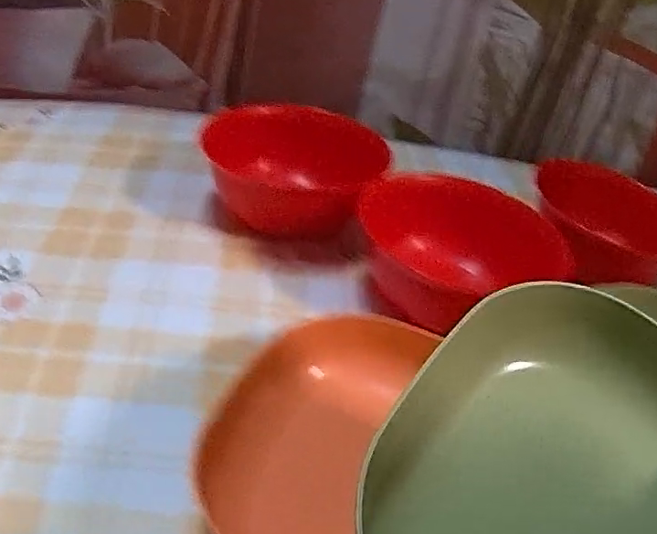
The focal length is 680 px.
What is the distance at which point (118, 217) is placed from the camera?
42.1 cm

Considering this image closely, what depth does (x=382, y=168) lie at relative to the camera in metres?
0.428

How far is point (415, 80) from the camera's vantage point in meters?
0.644

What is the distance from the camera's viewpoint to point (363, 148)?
45.0cm

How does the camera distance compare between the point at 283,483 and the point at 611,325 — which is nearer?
the point at 611,325

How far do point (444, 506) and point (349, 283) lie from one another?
0.223 meters

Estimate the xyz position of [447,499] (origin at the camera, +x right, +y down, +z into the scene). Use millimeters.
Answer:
(35, 67, 188)

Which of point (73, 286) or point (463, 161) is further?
point (463, 161)

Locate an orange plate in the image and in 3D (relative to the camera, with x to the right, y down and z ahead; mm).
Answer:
[294,443], at (-15, 76, 290)

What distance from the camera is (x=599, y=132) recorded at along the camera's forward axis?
0.653 m

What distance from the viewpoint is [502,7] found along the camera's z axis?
59.4 centimetres

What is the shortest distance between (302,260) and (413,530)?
0.248 m

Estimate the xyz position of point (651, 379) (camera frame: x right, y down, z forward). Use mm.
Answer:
(113, 36, 219)

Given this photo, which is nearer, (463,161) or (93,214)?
(93,214)

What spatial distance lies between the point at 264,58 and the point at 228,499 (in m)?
0.485

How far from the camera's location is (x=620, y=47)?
600mm

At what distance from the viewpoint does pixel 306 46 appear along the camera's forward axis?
0.630 metres

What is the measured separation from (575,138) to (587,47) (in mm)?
100
